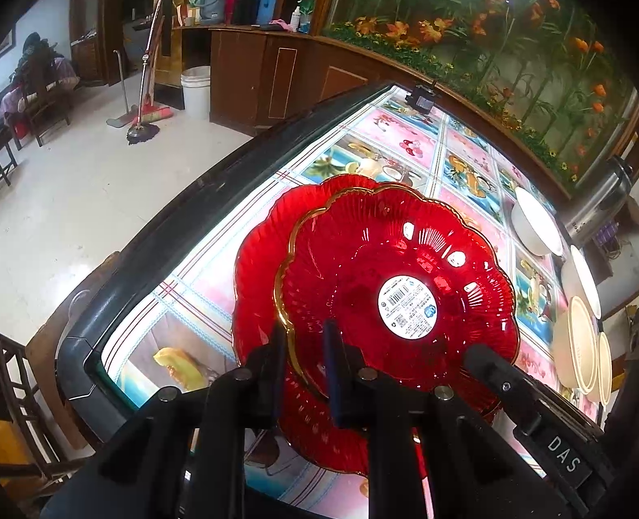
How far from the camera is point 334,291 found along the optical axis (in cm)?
14.7

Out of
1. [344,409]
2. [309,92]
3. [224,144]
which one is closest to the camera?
[344,409]

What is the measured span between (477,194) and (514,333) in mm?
275

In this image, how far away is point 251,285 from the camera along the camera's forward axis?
11.6 cm

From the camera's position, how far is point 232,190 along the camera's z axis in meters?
0.206

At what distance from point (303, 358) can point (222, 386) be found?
0.047 meters

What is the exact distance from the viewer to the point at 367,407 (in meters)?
0.066

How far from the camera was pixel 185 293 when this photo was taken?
0.483 ft

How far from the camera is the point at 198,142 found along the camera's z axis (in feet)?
4.378

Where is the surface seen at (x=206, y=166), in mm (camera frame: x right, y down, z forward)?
(-627, -525, 1238)

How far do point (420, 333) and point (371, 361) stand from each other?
42 millimetres

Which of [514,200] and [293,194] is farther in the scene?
[514,200]

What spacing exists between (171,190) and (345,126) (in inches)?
44.56

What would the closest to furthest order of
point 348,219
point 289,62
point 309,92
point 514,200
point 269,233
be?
point 269,233, point 348,219, point 514,200, point 289,62, point 309,92

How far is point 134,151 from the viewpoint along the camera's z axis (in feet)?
3.889

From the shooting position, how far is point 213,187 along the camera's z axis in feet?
0.663

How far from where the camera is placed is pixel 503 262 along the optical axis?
0.259 metres

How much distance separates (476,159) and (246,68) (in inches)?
52.39

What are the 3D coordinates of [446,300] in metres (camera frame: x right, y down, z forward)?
(0.095, 0.030, 0.168)

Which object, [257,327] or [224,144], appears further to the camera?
[224,144]

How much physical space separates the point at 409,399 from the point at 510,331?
11.8 centimetres

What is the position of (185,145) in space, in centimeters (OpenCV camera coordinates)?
(-84.0, -72.9, 129.9)

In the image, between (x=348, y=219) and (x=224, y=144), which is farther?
(x=224, y=144)
